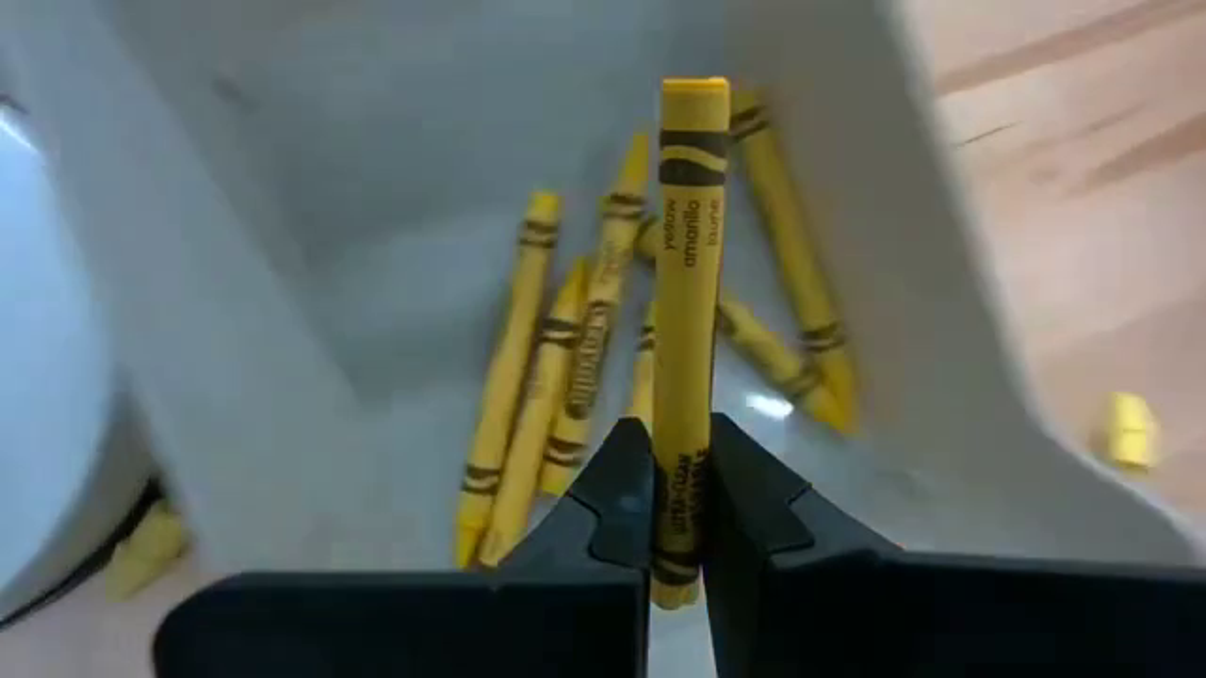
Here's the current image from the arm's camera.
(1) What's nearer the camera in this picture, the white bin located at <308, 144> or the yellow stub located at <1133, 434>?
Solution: the white bin
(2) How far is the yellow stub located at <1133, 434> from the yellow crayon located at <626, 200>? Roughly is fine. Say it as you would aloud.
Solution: one hundred seventy-four millimetres
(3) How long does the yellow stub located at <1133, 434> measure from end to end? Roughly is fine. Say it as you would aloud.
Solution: twenty-three millimetres
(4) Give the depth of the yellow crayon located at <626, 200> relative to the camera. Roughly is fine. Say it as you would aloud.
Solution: one hundred forty-eight millimetres
